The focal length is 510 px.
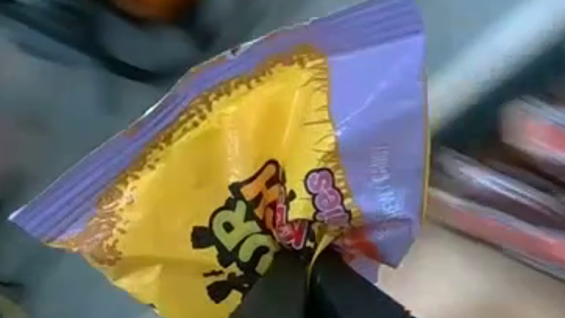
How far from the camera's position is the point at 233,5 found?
2005 mm

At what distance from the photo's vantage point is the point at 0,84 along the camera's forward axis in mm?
3622

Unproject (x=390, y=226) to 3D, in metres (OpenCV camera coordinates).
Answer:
(0.022, 0.014, 0.105)

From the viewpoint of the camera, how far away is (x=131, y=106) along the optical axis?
2251 mm

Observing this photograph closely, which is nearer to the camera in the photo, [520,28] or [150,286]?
[150,286]

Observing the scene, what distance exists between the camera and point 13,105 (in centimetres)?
331.5

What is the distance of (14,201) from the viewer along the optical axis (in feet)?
9.247

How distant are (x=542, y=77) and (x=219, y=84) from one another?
16.6 cm

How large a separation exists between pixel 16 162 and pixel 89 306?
1.406m

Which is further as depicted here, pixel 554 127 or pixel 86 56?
pixel 86 56

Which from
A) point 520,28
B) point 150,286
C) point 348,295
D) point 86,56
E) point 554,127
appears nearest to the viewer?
point 348,295

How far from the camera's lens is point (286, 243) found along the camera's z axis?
106 mm

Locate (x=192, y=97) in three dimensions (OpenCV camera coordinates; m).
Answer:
(-0.020, -0.013, 0.111)

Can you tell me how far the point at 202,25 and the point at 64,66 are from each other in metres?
1.252

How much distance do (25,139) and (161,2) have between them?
1.463m

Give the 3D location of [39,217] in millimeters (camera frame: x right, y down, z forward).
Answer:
(-52, 13, 106)

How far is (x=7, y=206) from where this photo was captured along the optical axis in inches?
113.83

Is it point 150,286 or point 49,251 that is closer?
point 150,286

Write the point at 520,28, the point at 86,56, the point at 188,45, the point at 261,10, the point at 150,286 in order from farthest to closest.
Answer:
the point at 86,56
the point at 188,45
the point at 261,10
the point at 520,28
the point at 150,286

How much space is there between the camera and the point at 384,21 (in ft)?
0.366

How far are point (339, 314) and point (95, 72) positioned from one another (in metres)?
2.739

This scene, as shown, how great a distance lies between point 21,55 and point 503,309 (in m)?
3.894

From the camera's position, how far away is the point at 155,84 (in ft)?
7.092
